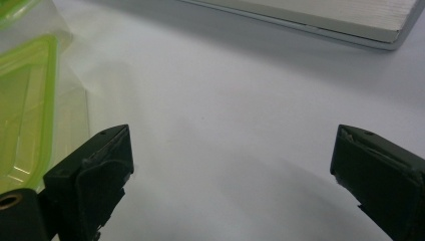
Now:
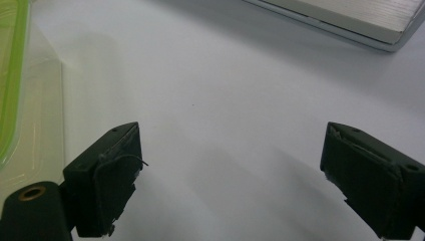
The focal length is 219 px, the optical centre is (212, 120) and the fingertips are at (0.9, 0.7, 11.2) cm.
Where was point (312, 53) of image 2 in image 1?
[312, 59]
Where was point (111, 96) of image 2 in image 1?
[129, 114]
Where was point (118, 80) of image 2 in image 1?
[135, 99]
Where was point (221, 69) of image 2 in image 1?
[226, 82]
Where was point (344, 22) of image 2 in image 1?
[341, 27]
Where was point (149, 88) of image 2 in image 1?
[162, 103]
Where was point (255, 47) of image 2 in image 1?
[257, 58]
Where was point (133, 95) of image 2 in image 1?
[148, 111]
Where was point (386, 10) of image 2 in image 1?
[381, 11]
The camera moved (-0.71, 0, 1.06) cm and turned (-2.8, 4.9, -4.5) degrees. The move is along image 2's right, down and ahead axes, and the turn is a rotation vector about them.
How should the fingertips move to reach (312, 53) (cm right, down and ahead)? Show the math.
In image 1: (312, 59)
Lens distortion: small
Without the rotation = (312, 59) rotated by (2.8, -4.9, 4.5) degrees = (296, 57)
Shift in x = 296 − 312 = -16 px
Pixels from centre = 296 − 212 = 84 px
Depth = (focal length × move right − pixels from centre × move ahead) ÷ shift = (219 × (-0.71) − 84 × 1.06) ÷ (-16) = (-155.49 − 89.04) ÷ (-16) = -244.53 ÷ (-16) = 15.3 cm
Right of the camera = (x − centre x) × depth ÷ focal length = (312 − 212) × 15.3 ÷ 219 = 7.0 cm
Down from the camera = (y − centre y) × depth ÷ focal length = (53 − 120) × 15.3 ÷ 219 = -4.7 cm
From the fingertips = (right, down, depth) − fingertips = (7.0, -4.7, 15.3) − (0.9, 0.7, 11.2) = (6.1, -5.4, 4.1) cm
Between the fingers? no
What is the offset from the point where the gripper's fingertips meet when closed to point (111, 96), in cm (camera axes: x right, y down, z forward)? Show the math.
In image 1: (129, 114)
Lens distortion: small
Without the rotation = (129, 114) rotated by (2.8, -4.9, 4.5) degrees = (108, 95)
Shift in x = 108 − 111 = -3 px, too small to triangulate
Estimated depth ≈ 16.0 cm
Right of the camera = (x − centre x) × depth ÷ focal length = (111 − 212) × 16.0 ÷ 219 = -7.4 cm
Down from the camera = (y − centre y) × depth ÷ focal length = (96 − 120) × 16.0 ÷ 219 = -1.8 cm
From the fingertips = (right, down, depth) − fingertips = (-7.4, -1.8, 16.0) − (0.9, 0.7, 11.2) = (-8.3, -2.5, 4.8) cm
Between the fingers? no
